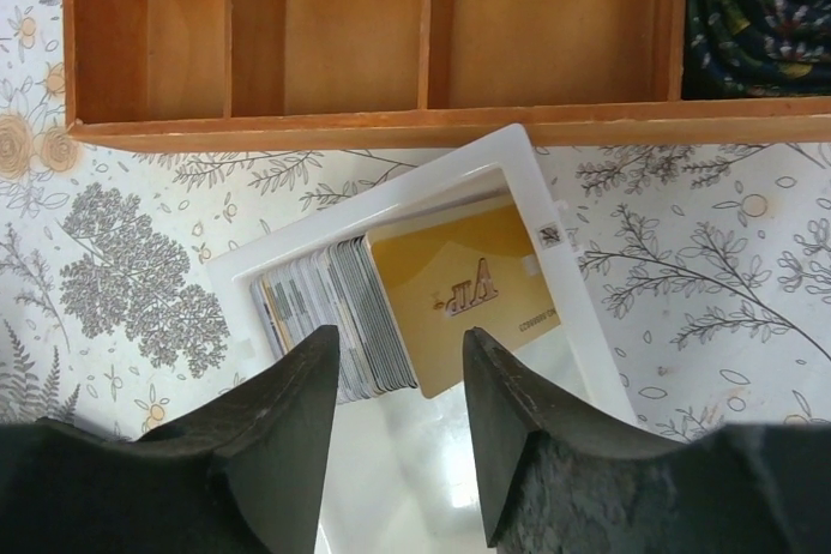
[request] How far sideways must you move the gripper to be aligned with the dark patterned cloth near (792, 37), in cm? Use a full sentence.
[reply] In the left-right direction, the dark patterned cloth near (792, 37) is displaced from the claw by 11.6 centimetres right.
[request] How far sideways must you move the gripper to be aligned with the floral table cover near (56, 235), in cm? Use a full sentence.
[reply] In the left-right direction, the floral table cover near (56, 235) is displaced from the claw by 20.6 centimetres left.
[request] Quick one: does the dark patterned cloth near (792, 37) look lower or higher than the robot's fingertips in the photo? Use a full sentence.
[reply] The dark patterned cloth near (792, 37) is higher in the photo.
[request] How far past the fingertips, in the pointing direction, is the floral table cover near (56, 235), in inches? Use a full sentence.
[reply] Projected onto the approach axis, the distance from the fingertips to the floral table cover near (56, 235) comes to 5.2 inches.
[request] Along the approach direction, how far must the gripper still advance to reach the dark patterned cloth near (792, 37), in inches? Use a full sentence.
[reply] The fingertips would come level with the dark patterned cloth near (792, 37) after a forward move of 2.7 inches.
